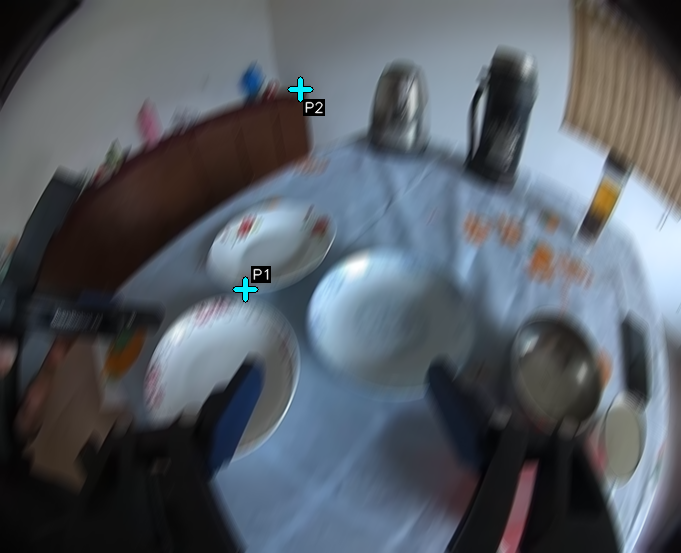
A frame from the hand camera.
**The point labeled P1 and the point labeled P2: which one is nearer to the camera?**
The point labeled P1

